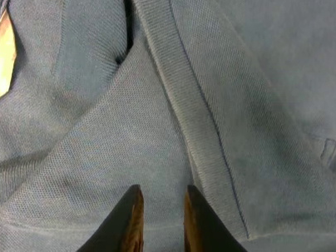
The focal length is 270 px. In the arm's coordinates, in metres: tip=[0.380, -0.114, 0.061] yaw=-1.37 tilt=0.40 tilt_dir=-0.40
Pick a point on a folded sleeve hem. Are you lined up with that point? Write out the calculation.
Folded sleeve hem: at (182, 94)
Going straight down, the gripper lands at: (141, 151)
Error right in the picture ≈ 0.023 m
Error up in the picture ≈ 0.031 m
Picture right, in the arm's axes = (cos(yaw), sin(yaw)) = (cos(-1.37), sin(-1.37)) = (0.199, -0.980)
Picture up, in the arm's axes = (-sin(yaw), cos(yaw)) = (0.980, 0.199)
Move = error right * picture right + error up * picture up = 0.023 * (0.199, -0.980) + 0.031 * (0.980, 0.199) = (0.035, -0.016) m
Goal = tip + move = (0.380, -0.114) + (0.035, -0.016) = (0.415, -0.130) m
Distance to move = sqrt(0.035^2 + (-0.016)^2) = 0.038 m
Lined up (within 0.02 m)? 0.038 >= 0.02, so no
